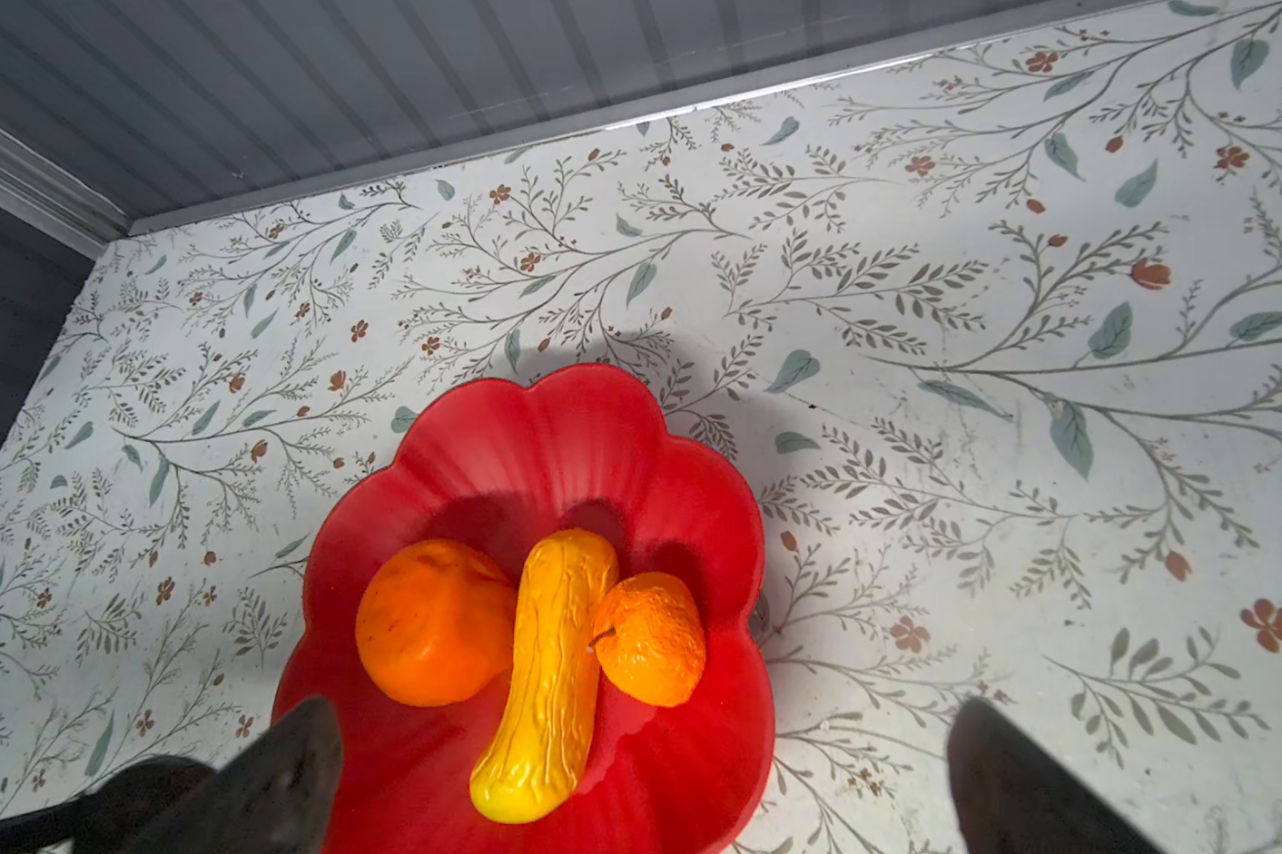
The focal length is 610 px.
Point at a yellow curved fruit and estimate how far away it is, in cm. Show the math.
Location: (528, 771)
Edge pixels: (512, 669), (597, 690)
Apparent size = √((597 − 512)² + (690 − 669)²) = 88 px
Real size ≈ 4.0 cm
Depth = focal length × real size / apparent size = 610 × 4.0 / 88 = 27.7 cm
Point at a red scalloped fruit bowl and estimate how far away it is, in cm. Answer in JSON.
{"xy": [517, 465], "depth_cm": 34.4}
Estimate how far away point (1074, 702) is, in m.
0.240
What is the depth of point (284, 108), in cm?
54.0
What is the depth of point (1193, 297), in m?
0.284
